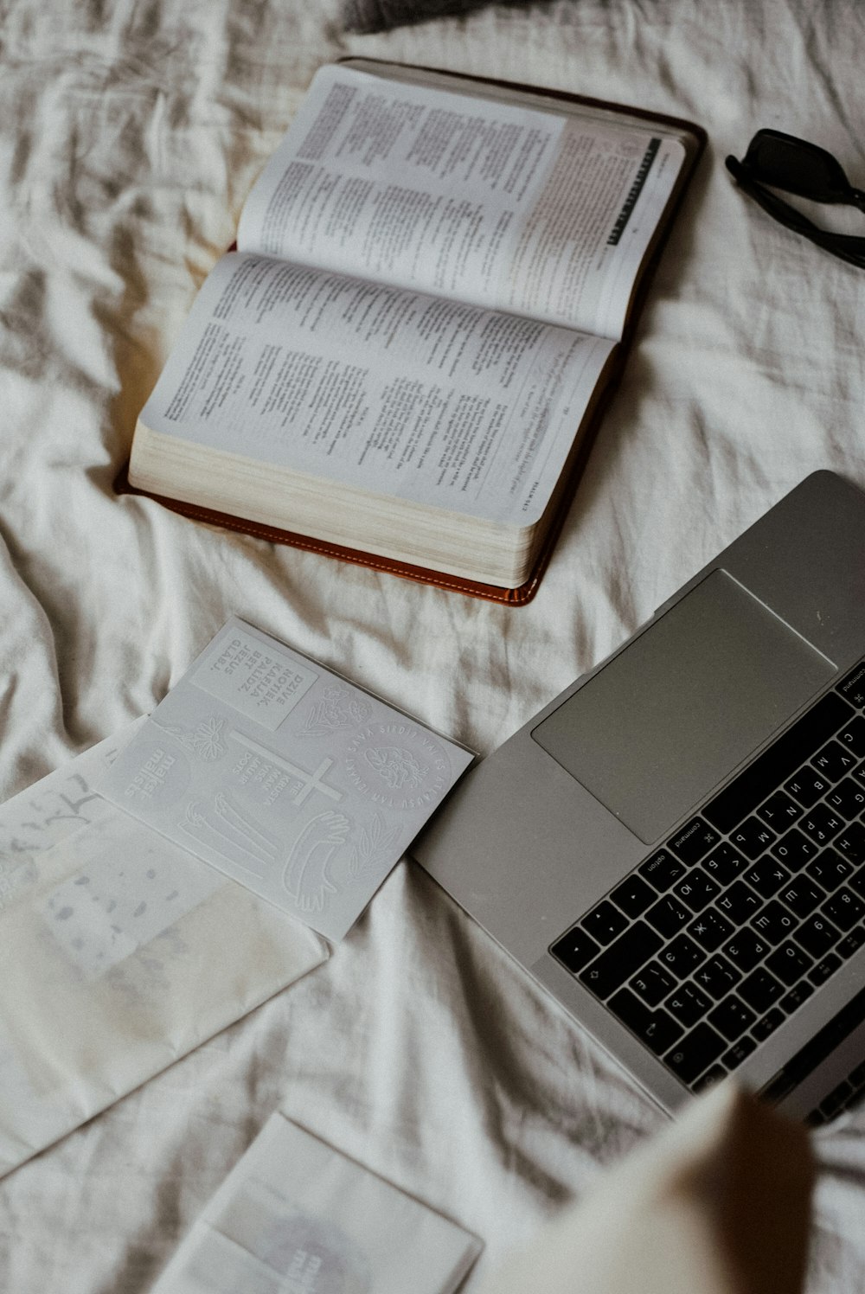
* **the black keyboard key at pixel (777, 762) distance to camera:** 74.0 cm.
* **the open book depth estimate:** 84.9 cm.
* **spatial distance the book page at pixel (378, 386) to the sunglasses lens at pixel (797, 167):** 28.3 cm.
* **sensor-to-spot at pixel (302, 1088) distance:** 70.1 cm.
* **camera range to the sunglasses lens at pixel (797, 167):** 88.2 cm.
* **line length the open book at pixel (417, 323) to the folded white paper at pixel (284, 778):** 27.3 cm.
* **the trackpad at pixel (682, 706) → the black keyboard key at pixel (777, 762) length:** 5.5 cm.
